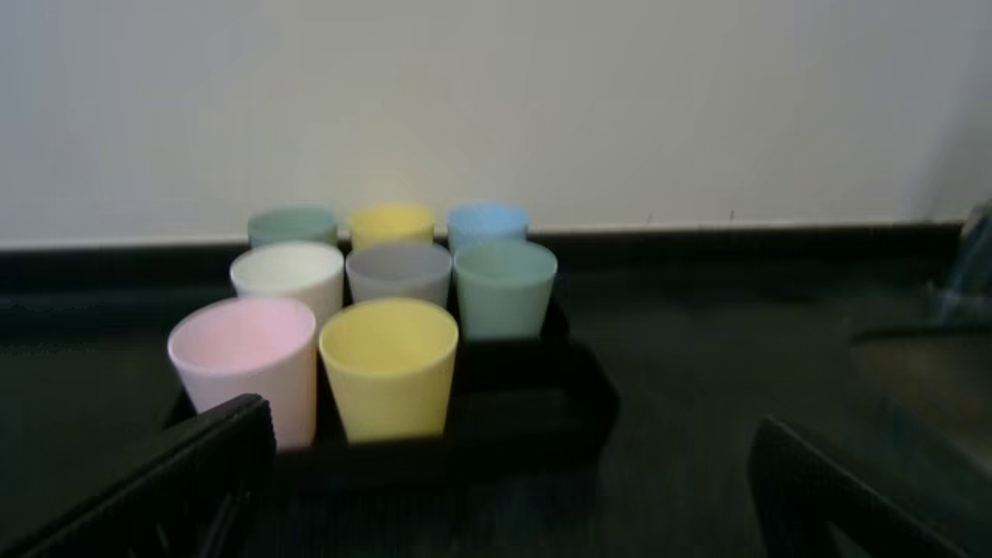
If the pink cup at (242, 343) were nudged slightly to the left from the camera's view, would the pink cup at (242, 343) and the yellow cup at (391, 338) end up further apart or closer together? further apart
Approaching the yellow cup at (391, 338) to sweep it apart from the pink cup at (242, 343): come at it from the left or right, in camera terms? left
